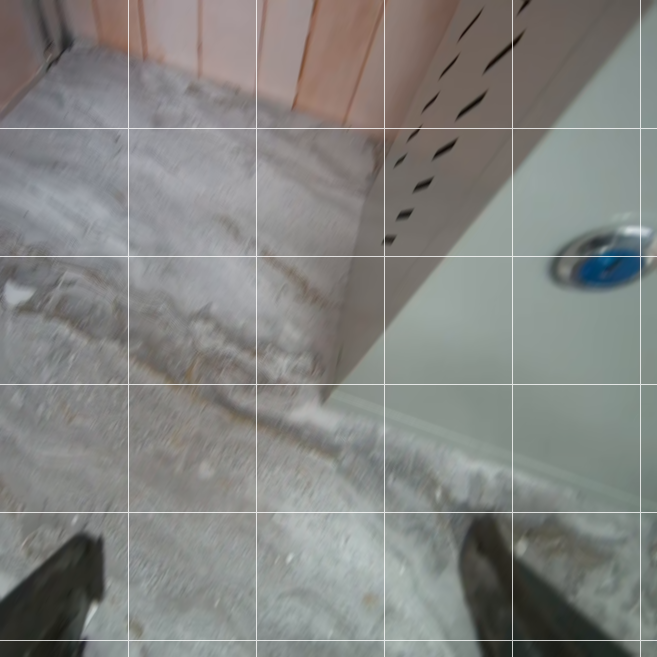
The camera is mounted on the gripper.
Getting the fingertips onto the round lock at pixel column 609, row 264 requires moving 0.108 metres right, 0.055 metres up and 0.052 metres forward.
